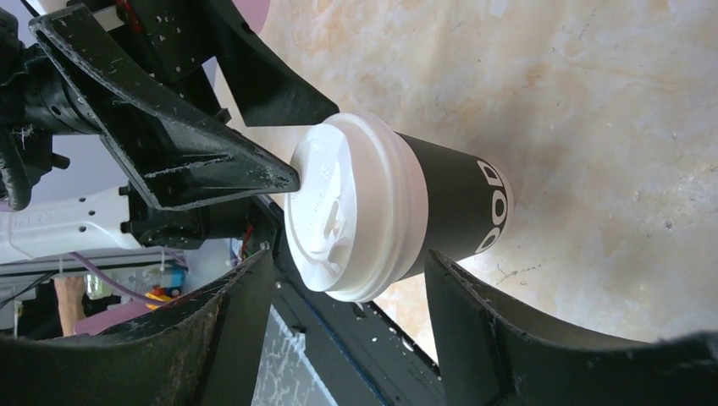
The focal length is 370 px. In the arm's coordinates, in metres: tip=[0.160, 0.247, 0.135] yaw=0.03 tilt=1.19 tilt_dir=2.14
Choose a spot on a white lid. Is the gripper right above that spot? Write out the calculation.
White lid: at (357, 207)
Going straight down, the gripper lands at: (352, 255)
Offset right in the image ≈ 0.006 m
Offset up in the image ≈ 0.020 m
Image right, in the arm's axes = (cos(yaw), sin(yaw)) = (cos(0.03), sin(0.03)) = (1.000, 0.030)
Image up, in the arm's axes = (-sin(yaw), cos(yaw)) = (-0.030, 1.000)
Move = offset right × image right + offset up × image up = 0.006 × (1.000, 0.030) + 0.020 × (-0.030, 1.000) = (0.005, 0.020) m
Target = tip + move = (0.160, 0.247) + (0.005, 0.020) = (0.165, 0.267) m
Length of the move = √(0.005² + 0.020²) = 0.021 m
Lined up (within 0.02 m)? 0.021 ≥ 0.02, so no
